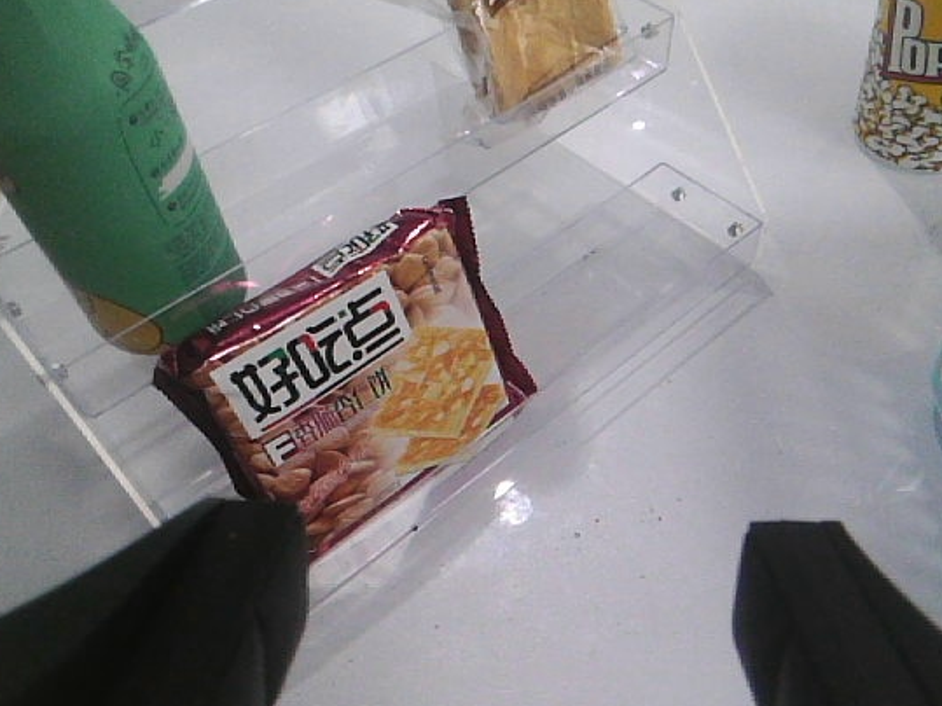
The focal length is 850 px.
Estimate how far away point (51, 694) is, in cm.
7.1
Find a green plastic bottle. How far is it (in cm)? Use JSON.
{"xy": [81, 135], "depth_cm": 27.7}
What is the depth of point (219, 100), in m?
0.645
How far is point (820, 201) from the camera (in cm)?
54.5
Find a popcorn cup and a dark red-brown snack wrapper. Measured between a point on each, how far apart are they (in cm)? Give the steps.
Popcorn cup: at (935, 39), depth ≈ 48.4 cm
Dark red-brown snack wrapper: at (360, 376), depth ≈ 36.0 cm
Difference across the image ≈ 35.2 cm
Depth difference = 48.4 − 36.0 = 12.4 cm
Total distance = √(difference across the image² + depth difference²) = √(35.2² + 12.4²) = 37.3 cm
